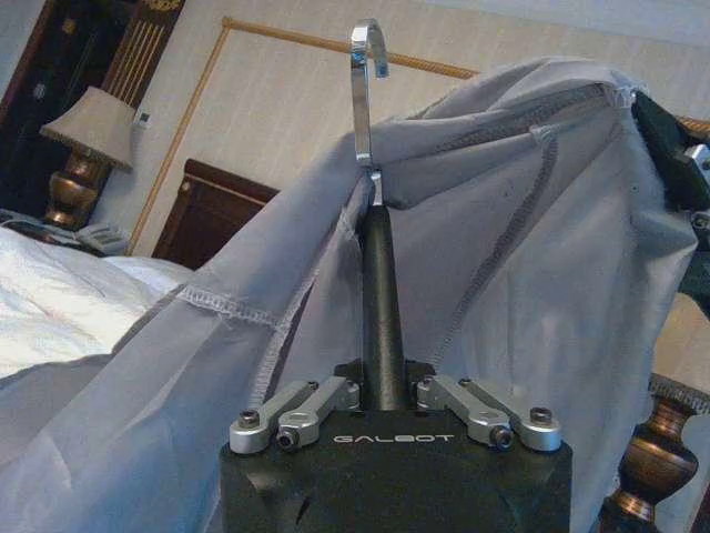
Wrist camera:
Q1. Say whether the spot at (202,220) is located less than 5.1 feet from the camera that shot this.
[a] Yes [b] No
A1. b

Q2. Estimate the real-world distance between the spot at (198,252) and the spot at (37,34).
[a] 2 feet [b] 1 foot [c] 4 feet [d] 7 feet
A2. d

Q3. 10 feet: is the spot at (202,87) farther than that from the camera?
[a] Yes [b] No
A3. b

Q4. Give the depth of the spot at (198,252) relative to the camera.
[a] 7 feet [b] 3 feet
A4. a

Q5. From the camera's point of view, is the spot at (406,84) more than 12 feet away?
[a] Yes [b] No
A5. b

